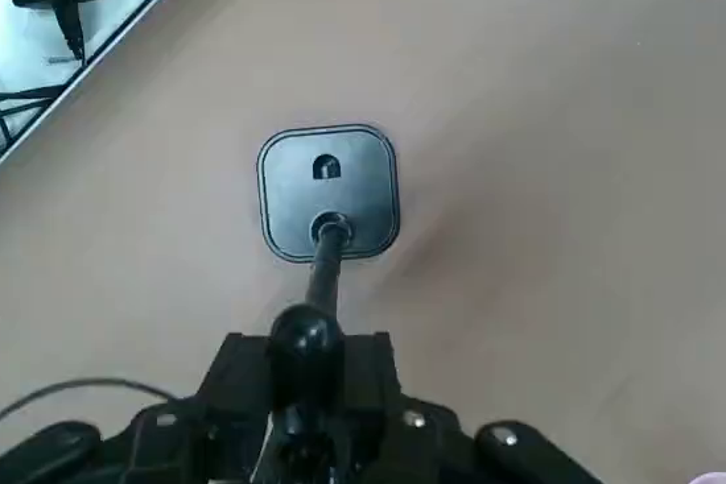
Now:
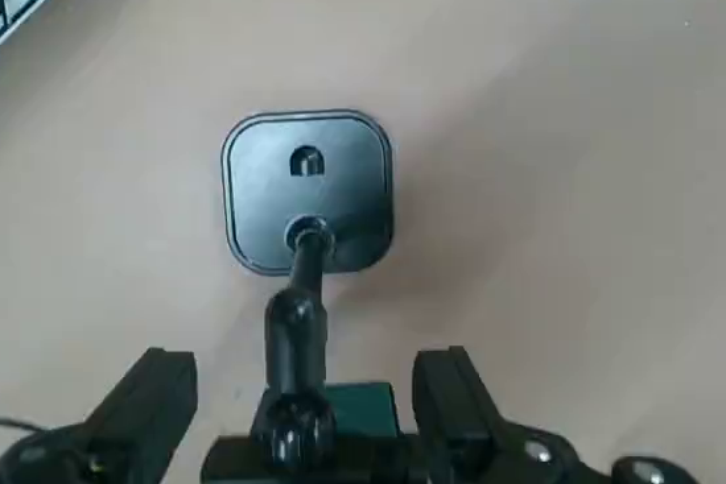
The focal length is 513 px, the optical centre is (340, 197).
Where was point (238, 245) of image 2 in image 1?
[271, 238]
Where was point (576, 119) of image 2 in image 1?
[548, 125]
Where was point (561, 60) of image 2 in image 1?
[533, 77]
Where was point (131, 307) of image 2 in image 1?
[184, 293]
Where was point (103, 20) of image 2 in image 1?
[160, 59]
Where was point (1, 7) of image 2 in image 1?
[82, 53]
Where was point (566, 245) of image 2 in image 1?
[546, 231]
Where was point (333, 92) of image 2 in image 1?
[346, 111]
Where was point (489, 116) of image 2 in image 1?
[475, 126]
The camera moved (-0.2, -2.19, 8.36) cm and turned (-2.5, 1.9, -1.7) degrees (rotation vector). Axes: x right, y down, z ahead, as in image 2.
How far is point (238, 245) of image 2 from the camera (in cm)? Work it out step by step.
Same point in image 1: (271, 238)
Lens distortion: small
With the camera's turn undone = (271, 238) rotated by (2.5, -1.9, 1.7) degrees = (253, 213)
Disparity in y = 213 - 245 = -32 px
Pixels from centre = 213 - 197 = 16 px
Depth = (focal length · move down - pixels from centre · move ahead) / disparity = (513 · (-2.19) - 16 · 8.36) / (-32) = (-1123.47 - 133.76) / (-32) = -1257.23 / (-32) = 39.3 cm
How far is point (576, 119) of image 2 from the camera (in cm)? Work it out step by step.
Same point in image 1: (548, 125)
Lens distortion: small
With the camera's turn undone = (548, 125) rotated by (2.5, -1.9, 1.7) degrees = (532, 109)
Disparity in x = 532 - 576 = -44 px
Pixels from centre = 532 - 340 = 192 px
Depth = (focal length · move right - pixels from centre · move ahead) / disparity = (513 · (-0.2) - 192 · 8.36) / (-44) = (-102.6 - 1605.12) / (-44) = -1707.72 / (-44) = 38.8 cm
